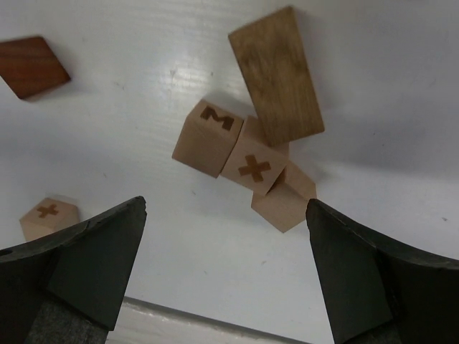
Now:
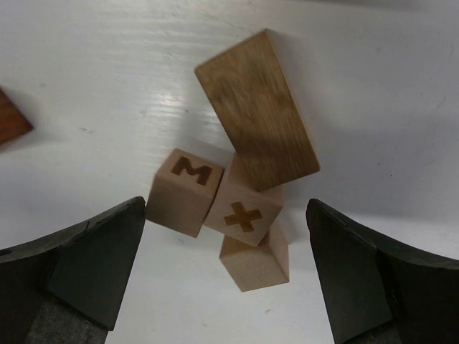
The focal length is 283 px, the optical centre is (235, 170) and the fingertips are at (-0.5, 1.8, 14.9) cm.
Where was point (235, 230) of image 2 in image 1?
[247, 180]
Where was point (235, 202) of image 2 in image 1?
[249, 155]
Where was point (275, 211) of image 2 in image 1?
[282, 164]
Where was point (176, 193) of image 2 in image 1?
[203, 135]
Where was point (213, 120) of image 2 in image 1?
[235, 83]
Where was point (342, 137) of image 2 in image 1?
[345, 107]
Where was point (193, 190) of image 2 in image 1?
[219, 133]
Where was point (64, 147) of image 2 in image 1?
[97, 100]
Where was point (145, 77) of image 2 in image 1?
[178, 40]
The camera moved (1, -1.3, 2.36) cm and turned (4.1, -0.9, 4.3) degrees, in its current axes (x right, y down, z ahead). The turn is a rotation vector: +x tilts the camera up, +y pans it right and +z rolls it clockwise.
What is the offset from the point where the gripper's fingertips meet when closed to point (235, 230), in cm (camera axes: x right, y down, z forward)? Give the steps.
Match in image 1: (247, 180)
Lens distortion: small
With the camera's turn undone = (247, 180) rotated by (-4.1, 0.9, -4.3) degrees = (253, 199)
Parallax in y = 199 - 230 = -31 px
Pixels from centre = 199 - 170 = 29 px
Depth = (focal length × move down - pixels from centre × move ahead) / parallax = (283 × (-1.3) - 29 × 2.36) / (-31) = (-367.9 - 68.44) / (-31) = -436.34 / (-31) = 14.1 cm
Right of the camera = (x - centre x) × depth / focal length = (235 - 235) × 14.1 / 283 = 0.0 cm
Down from the camera = (y - centre y) × depth / focal length = (230 - 170) × 14.1 / 283 = 3.0 cm
From the fingertips = (right, down, depth) - fingertips = (0.0, 3.0, 14.1) - (-0.5, 1.8, 14.9) = (0.5, 1.2, -0.8) cm
Would closing now pinch that exact spot? yes
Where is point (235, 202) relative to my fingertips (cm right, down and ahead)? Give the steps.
Match in image 1: (249, 155)
Lens distortion: small
With the camera's turn undone = (249, 155) rotated by (-4.1, 0.9, -4.3) degrees = (253, 174)
Parallax in y = 174 - 202 = -28 px
Pixels from centre = 174 - 170 = 4 px
Depth = (focal length × move down - pixels from centre × move ahead) / parallax = (283 × (-1.3) - 4 × 2.36) / (-28) = (-367.9 - 9.44) / (-28) = -377.34 / (-28) = 13.5 cm
Right of the camera = (x - centre x) × depth / focal length = (235 - 235) × 13.5 / 283 = 0.0 cm
Down from the camera = (y - centre y) × depth / focal length = (202 - 170) × 13.5 / 283 = 1.5 cm
From the fingertips = (right, down, depth) - fingertips = (0.0, 1.5, 13.5) - (-0.5, 1.8, 14.9) = (0.5, -0.3, -1.4) cm
Would closing now pinch that exact spot? maybe
